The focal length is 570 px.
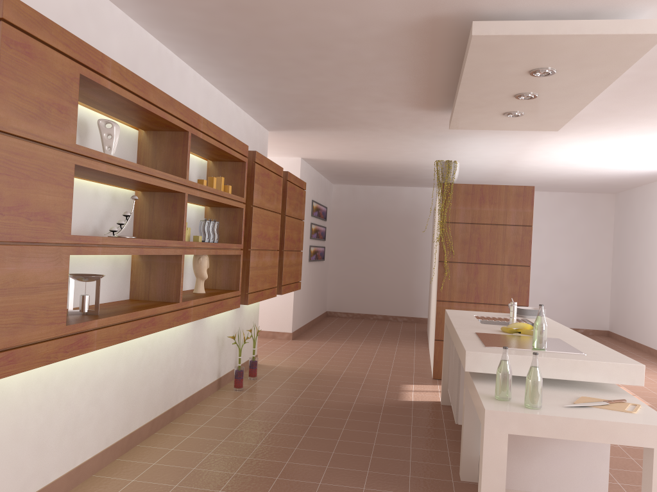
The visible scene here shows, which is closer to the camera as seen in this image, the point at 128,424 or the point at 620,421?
the point at 620,421

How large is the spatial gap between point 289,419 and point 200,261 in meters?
1.36

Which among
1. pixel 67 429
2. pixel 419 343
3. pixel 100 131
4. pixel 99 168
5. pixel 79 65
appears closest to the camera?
pixel 79 65

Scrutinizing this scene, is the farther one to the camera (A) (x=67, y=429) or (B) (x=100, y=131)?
(A) (x=67, y=429)

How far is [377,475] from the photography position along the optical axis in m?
3.21

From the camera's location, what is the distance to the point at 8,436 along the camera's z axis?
2378 millimetres

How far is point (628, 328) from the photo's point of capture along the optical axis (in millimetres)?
9034

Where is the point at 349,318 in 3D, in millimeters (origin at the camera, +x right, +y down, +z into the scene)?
(399, 1351, 10554)

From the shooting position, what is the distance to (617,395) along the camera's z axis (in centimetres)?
268

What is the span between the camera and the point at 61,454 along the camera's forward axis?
2744 mm

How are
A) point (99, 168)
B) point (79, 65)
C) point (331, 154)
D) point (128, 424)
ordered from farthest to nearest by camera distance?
point (331, 154) → point (128, 424) → point (99, 168) → point (79, 65)

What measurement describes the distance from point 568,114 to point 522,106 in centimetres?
42

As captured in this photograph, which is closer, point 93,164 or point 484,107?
point 93,164

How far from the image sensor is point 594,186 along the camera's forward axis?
9.09 metres

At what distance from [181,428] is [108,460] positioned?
0.71 m

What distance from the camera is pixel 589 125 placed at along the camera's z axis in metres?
5.09

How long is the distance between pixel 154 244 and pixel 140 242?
151mm

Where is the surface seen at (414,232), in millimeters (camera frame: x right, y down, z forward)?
(1592, -243, 10494)

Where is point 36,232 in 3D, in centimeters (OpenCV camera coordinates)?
(-99, -5, 193)

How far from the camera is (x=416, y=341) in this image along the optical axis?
825cm

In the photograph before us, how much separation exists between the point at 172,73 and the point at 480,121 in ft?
7.89

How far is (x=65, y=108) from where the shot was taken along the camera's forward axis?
2.05 metres

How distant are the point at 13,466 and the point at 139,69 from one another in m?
2.17
